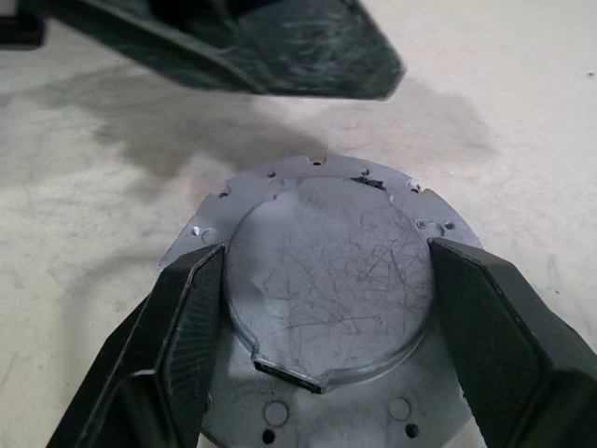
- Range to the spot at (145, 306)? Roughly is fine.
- 70 millimetres
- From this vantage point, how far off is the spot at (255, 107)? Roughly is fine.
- 208 millimetres
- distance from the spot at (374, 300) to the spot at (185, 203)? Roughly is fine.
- 108 millimetres
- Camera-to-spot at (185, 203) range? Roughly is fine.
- 171 millimetres
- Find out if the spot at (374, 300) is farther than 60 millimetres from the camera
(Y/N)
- Y
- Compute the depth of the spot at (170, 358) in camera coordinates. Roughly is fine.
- 63 millimetres
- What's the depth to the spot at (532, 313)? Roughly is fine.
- 65 millimetres
